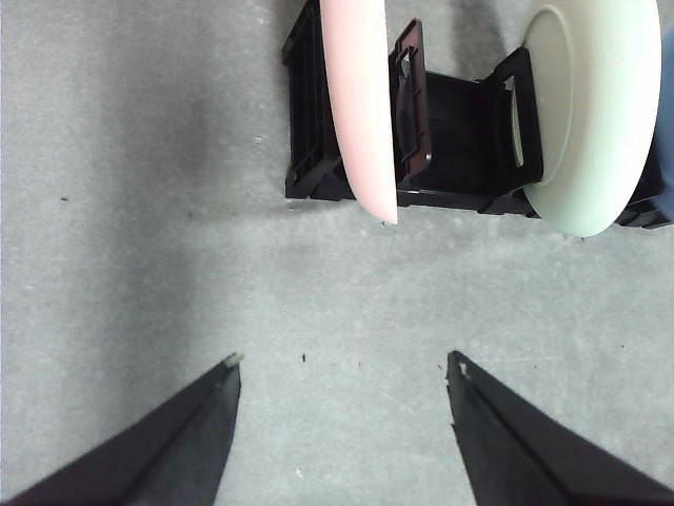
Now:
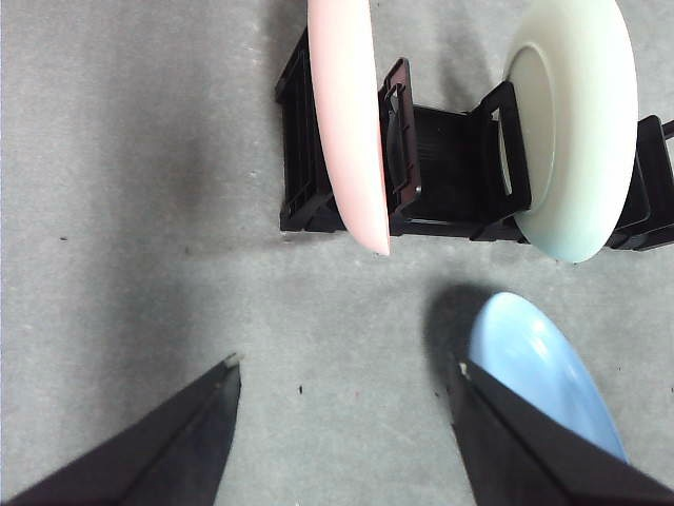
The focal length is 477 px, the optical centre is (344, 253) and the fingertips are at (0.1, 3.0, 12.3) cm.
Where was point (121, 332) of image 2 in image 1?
[123, 296]
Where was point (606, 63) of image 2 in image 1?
[629, 28]
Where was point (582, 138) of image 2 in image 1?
[601, 107]
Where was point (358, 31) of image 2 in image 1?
out of view
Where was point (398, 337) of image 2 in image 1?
[402, 309]
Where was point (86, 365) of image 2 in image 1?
[88, 327]
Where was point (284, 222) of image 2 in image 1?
[290, 189]
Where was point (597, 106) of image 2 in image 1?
[618, 73]
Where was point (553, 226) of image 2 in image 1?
[563, 200]
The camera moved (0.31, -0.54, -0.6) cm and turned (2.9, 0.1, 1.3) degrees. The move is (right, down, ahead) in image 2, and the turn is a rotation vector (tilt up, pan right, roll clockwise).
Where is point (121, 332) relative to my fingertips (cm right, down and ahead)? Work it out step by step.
Match in image 1: (123, 296)
Lens distortion: small
Corrected for the turn = (123, 296) rotated by (-2.9, -0.1, -1.3) degrees = (122, 326)
Parallax in y = 326 − 332 = -6 px, too small to triangulate
Depth ≈ 29.9 cm
Right of the camera = (x − centre x) × depth ÷ focal length = (121 − 344) × 29.9 ÷ 477 = -14.0 cm
Down from the camera = (y − centre y) × depth ÷ focal length = (332 − 253) × 29.9 ÷ 477 = 5.0 cm
Offset = (right, down, depth) − fingertips = (-14.0, 5.0, 29.9) − (0.1, 3.0, 12.3) = (-14.1, 2.0, 17.6) cm
Is that point where the fingertips would close? no
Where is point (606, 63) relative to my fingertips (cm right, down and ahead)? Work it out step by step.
Match in image 1: (629, 28)
Lens distortion: small, but the shift is too small to rely on once the turn is undone
Depth ≈ 26.0 cm
Right of the camera ≈ 14.1 cm
Down from the camera ≈ -10.3 cm
Offset = (right, down, depth) − fingertips = (14.1, -10.3, 26.0) − (0.1, 3.0, 12.3) = (14.0, -13.3, 13.7) cm
Is that point where the fingertips would close? no
